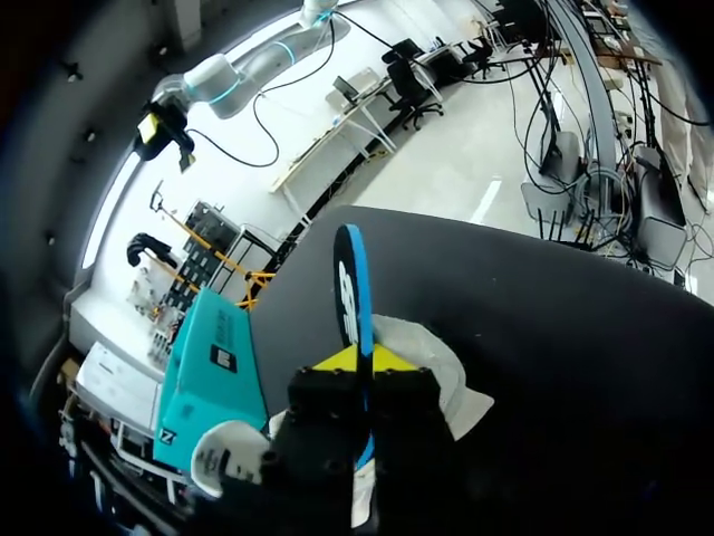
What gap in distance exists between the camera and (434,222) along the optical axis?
31.7 cm

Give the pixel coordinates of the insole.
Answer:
[353,290]

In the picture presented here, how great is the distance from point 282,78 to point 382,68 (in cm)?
162.7

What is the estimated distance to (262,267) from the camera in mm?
2985

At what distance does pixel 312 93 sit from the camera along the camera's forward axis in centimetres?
253.8

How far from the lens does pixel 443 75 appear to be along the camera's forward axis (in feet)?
9.161

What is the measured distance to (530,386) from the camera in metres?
0.126

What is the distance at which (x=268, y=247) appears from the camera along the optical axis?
110.22 inches

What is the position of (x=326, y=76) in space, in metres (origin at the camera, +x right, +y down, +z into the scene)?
(-0.505, -2.621, 2.518)

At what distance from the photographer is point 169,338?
7.788ft

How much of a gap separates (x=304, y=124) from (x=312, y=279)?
2.937 metres

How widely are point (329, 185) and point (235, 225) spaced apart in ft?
4.553

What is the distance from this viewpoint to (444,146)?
77.80 inches

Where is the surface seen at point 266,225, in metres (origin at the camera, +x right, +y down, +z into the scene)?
(-1.237, -0.486, 2.827)

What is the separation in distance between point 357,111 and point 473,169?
1.937m

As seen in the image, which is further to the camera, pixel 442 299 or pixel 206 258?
pixel 206 258

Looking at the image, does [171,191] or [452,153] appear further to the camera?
[171,191]
